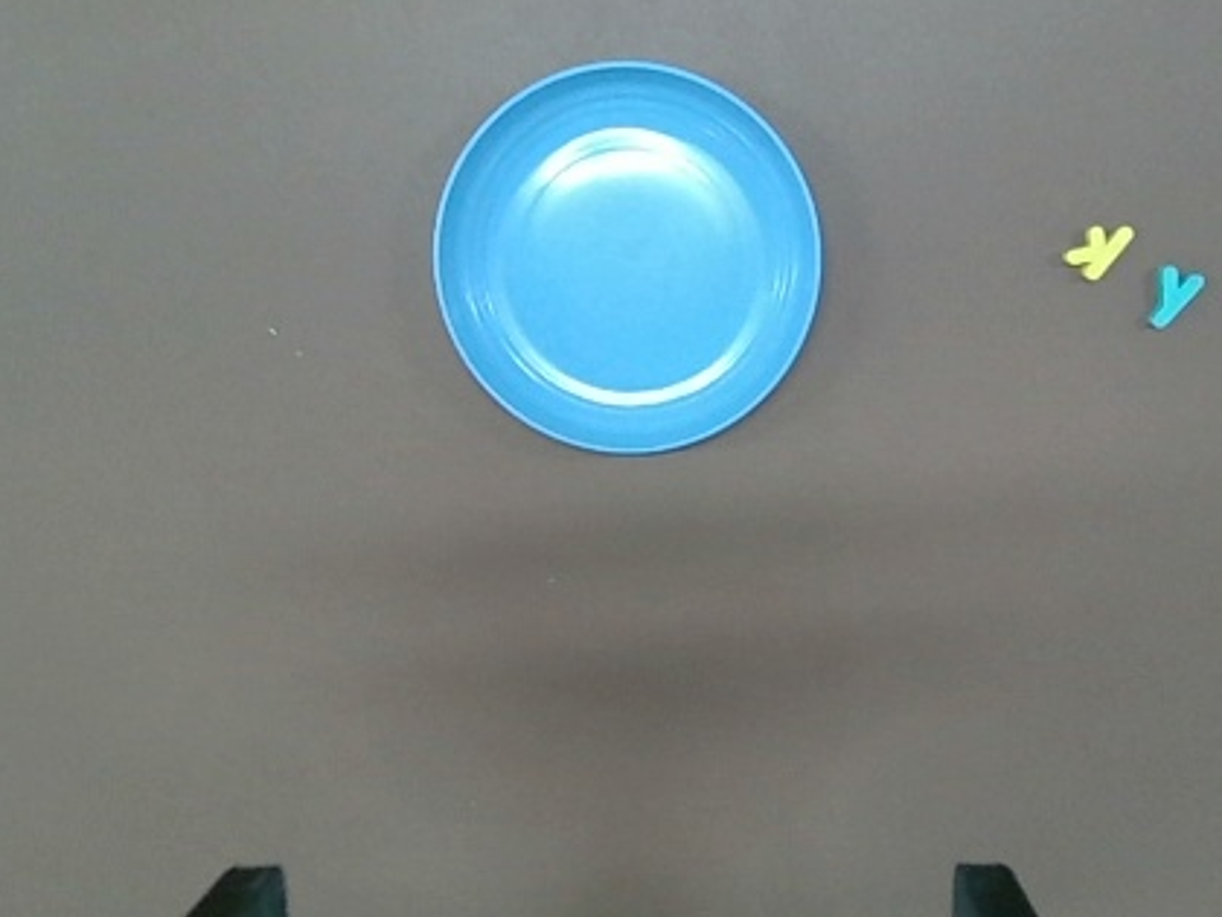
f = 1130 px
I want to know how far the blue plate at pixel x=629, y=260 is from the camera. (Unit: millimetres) 591 millimetres
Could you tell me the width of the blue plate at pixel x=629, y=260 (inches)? 7.8 inches
